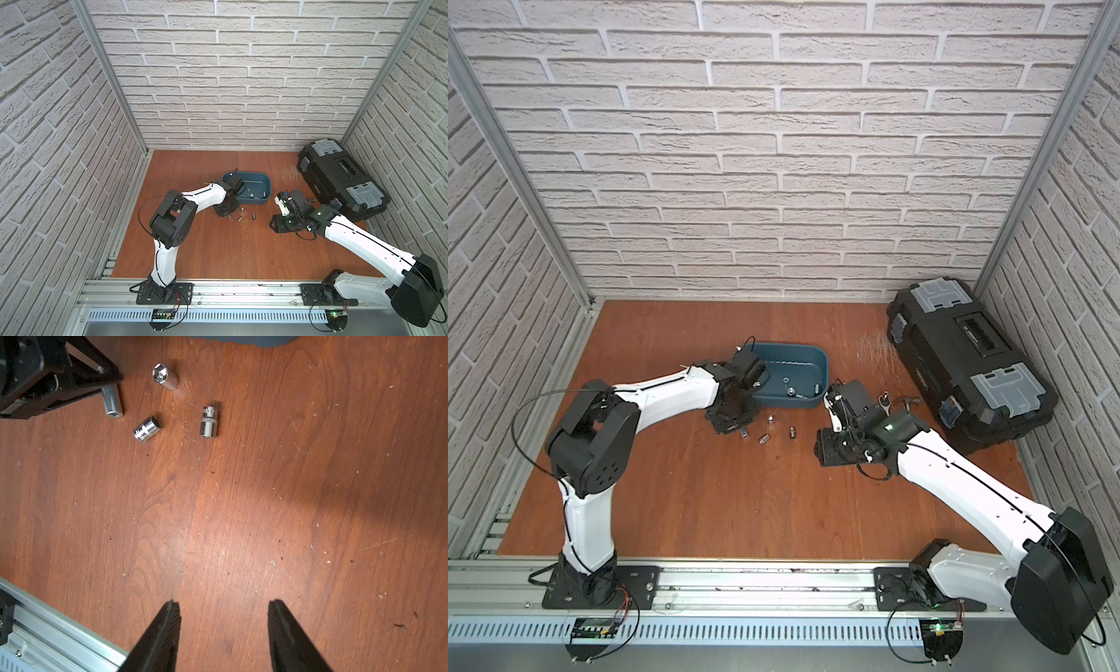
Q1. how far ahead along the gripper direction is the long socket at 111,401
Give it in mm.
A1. The long socket at 111,401 is 179 millimeters ahead.

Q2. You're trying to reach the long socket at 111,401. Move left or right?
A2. Easy: left.

